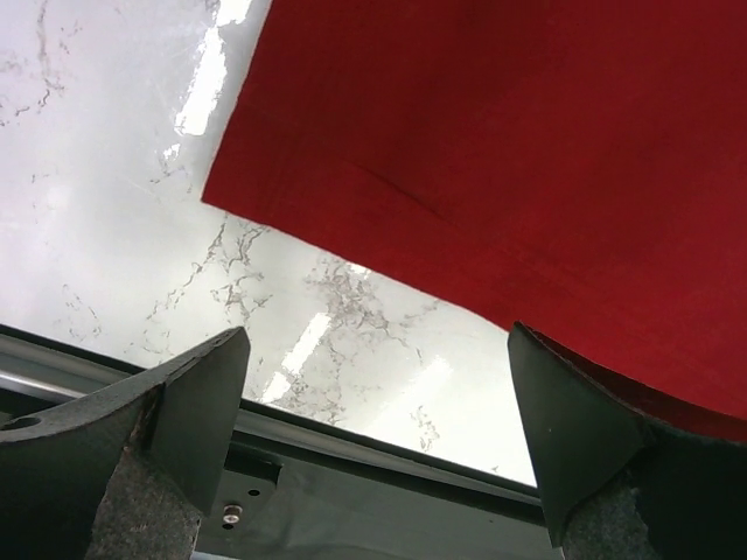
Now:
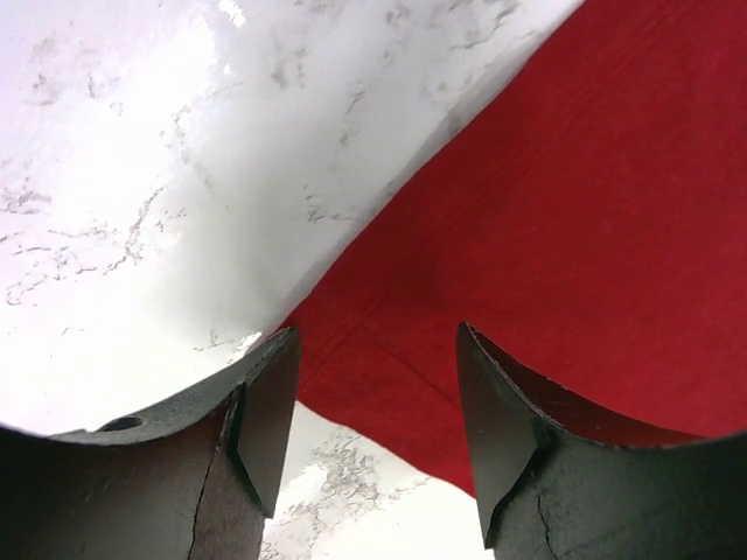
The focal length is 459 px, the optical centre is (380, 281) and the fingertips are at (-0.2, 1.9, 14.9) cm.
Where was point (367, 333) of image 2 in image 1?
[314, 140]
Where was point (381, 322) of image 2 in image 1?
[324, 124]
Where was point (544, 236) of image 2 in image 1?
out of view
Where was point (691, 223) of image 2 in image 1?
out of view
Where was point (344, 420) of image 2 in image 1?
[324, 243]
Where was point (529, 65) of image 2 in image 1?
out of view
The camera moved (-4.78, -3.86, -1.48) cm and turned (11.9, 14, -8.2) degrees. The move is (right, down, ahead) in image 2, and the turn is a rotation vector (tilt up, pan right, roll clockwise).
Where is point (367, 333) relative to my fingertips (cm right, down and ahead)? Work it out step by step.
Same point in image 1: (314, 140)
Lens distortion: small
Without the rotation = (314, 140) rotated by (-11.9, -14, 8.2) degrees = (214, 218)
Shift in x = 214 - 367 = -153 px
Pixels from centre = 214 - 380 = -166 px
Depth = (focal length · move right - pixels from centre · move ahead) / shift = (459 · (-4.78) - (-166) · (-1.48)) / (-153) = (-2194.02 - 245.68) / (-153) = -2439.7 / (-153) = 15.9 cm
Right of the camera = (x - centre x) · depth / focal length = (367 - 380) · 15.9 / 459 = -0.5 cm
Down from the camera = (y - centre y) · depth / focal length = (333 - 281) · 15.9 / 459 = 1.8 cm
From the fingertips = (right, down, depth) - fingertips = (-0.5, 1.8, 15.9) - (-0.2, 1.9, 14.9) = (-0.3, -0.1, 1.0) cm
Between the fingers? maybe
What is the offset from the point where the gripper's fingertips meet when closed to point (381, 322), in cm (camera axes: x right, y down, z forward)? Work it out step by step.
Same point in image 1: (324, 124)
Lens distortion: small
Without the rotation = (324, 124) rotated by (-11.9, -14, 8.2) degrees = (227, 205)
Shift in x = 227 - 381 = -154 px
Pixels from centre = 227 - 380 = -153 px
Depth = (focal length · move right - pixels from centre · move ahead) / shift = (459 · (-4.78) - (-153) · (-1.48)) / (-154) = (-2194.02 - 226.44) / (-154) = -2420.46 / (-154) = 15.7 cm
Right of the camera = (x - centre x) · depth / focal length = (381 - 380) · 15.7 / 459 = 0.0 cm
Down from the camera = (y - centre y) · depth / focal length = (322 - 281) · 15.7 / 459 = 1.4 cm
From the fingertips = (right, down, depth) - fingertips = (0.0, 1.4, 15.7) - (-0.2, 1.9, 14.9) = (0.2, -0.5, 0.8) cm
Between the fingers? maybe
